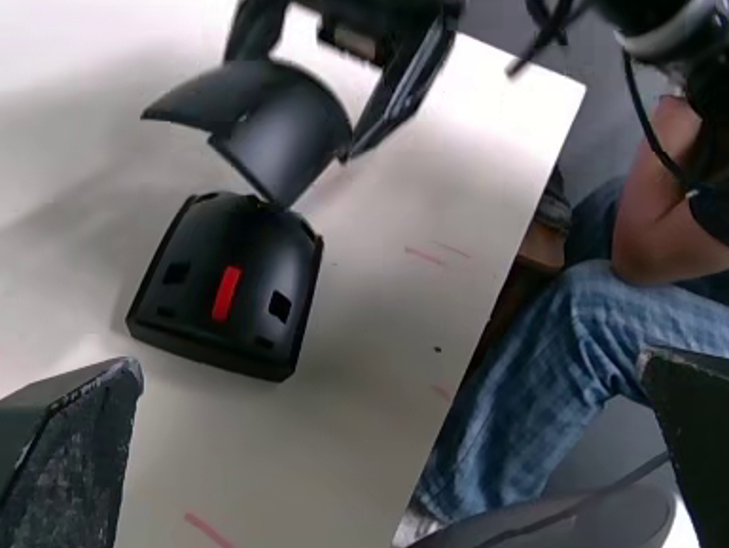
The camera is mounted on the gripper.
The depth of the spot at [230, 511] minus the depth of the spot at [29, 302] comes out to -0.040 metres.
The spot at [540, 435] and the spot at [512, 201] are 0.658 metres apart.
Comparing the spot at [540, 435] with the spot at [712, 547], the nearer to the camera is the spot at [712, 547].
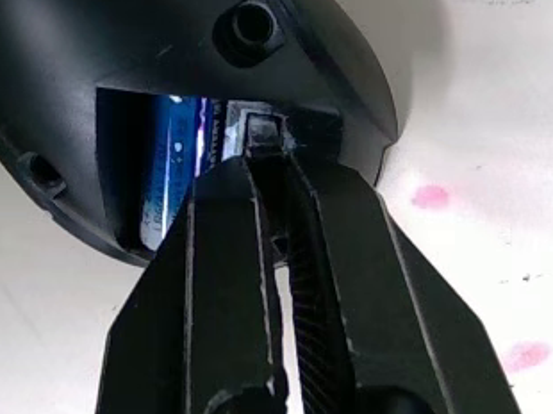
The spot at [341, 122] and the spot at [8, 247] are 0.085 metres apart.
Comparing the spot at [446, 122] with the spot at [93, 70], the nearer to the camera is the spot at [93, 70].
